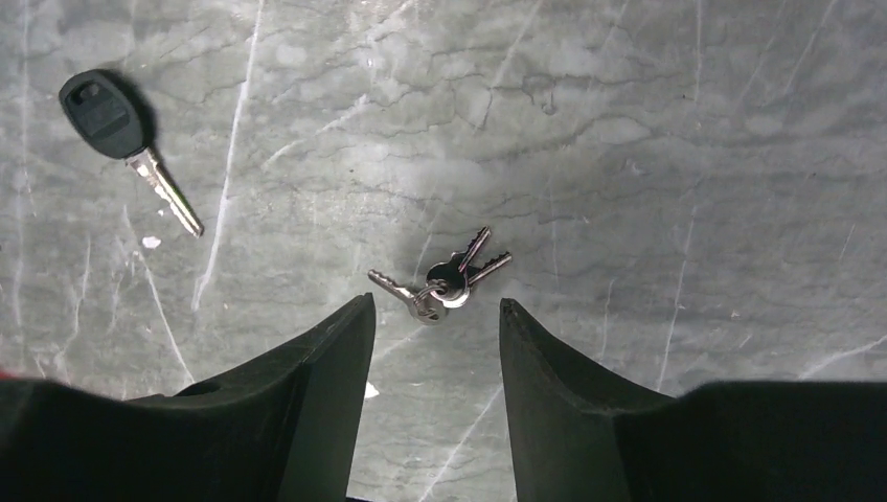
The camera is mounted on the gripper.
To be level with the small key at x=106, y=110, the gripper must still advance 5.3 cm.
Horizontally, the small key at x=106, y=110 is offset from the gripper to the left.
